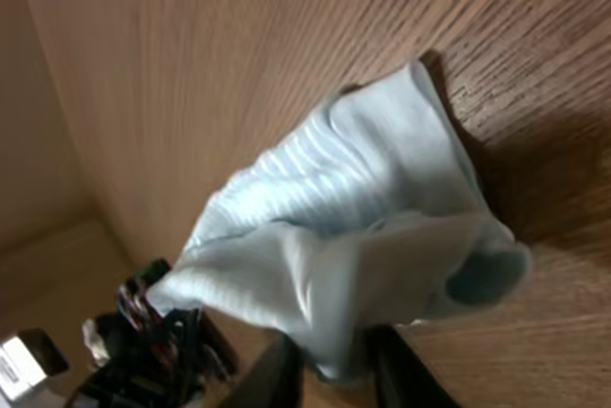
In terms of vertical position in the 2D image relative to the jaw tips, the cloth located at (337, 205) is further up.
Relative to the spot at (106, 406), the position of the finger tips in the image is higher.
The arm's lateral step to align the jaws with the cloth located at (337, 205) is 0.3 centimetres left.
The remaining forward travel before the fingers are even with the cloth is 6.2 centimetres.
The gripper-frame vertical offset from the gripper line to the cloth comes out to 0.9 centimetres up.
